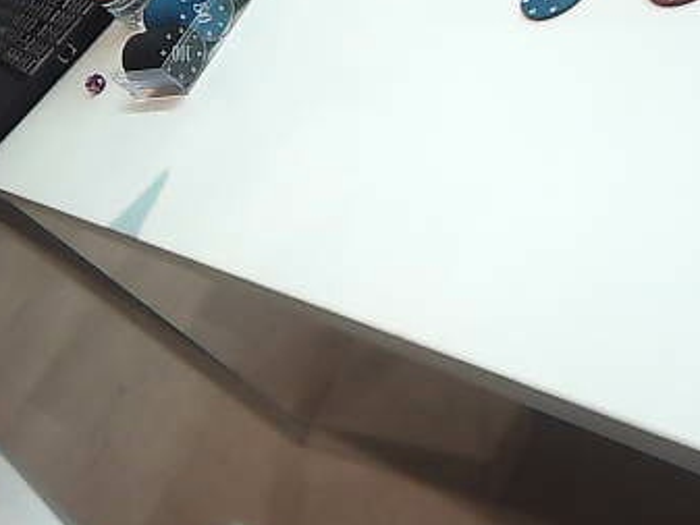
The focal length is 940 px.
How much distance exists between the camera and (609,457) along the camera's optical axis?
3.651 feet

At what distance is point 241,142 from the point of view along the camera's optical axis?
568 millimetres

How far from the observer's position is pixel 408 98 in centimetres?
48.6

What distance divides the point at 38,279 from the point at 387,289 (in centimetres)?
197.6

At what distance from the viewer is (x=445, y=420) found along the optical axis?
1282 millimetres

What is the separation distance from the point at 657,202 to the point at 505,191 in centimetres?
7.0

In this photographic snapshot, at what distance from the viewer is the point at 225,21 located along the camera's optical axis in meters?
0.676

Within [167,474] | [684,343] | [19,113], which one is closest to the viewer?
[684,343]

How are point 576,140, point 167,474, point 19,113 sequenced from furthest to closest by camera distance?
point 167,474 → point 19,113 → point 576,140

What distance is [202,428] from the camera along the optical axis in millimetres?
1568

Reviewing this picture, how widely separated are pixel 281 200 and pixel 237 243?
1.30 inches

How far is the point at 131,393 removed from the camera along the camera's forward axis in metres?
1.745

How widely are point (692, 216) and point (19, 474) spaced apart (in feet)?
1.204

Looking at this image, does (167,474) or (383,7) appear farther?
(167,474)

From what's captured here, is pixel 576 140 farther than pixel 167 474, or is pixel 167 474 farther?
pixel 167 474

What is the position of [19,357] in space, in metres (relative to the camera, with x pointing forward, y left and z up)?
(2.078, 0.723, -0.208)

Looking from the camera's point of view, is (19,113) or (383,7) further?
(19,113)

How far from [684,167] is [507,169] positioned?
0.080 metres

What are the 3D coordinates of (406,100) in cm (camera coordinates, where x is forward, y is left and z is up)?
(48.8, -2.9, 8.4)

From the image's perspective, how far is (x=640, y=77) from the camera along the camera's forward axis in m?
0.393

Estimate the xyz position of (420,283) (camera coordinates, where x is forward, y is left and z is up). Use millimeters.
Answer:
(402, -30, -9)

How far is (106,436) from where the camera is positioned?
1.718 meters

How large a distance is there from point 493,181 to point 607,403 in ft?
0.413
